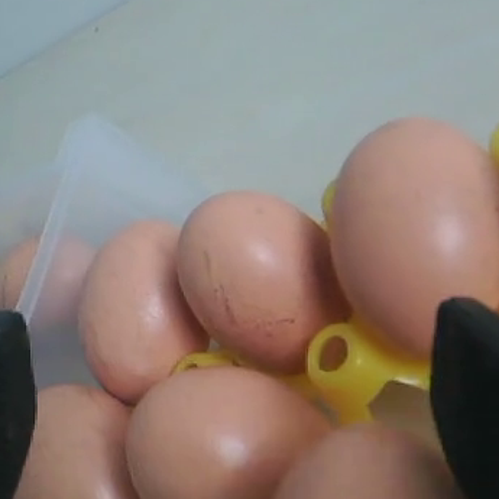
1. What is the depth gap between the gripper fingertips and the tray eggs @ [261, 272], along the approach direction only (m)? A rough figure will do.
0.06 metres
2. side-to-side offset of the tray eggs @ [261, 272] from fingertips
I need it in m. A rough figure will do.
0.01 metres right
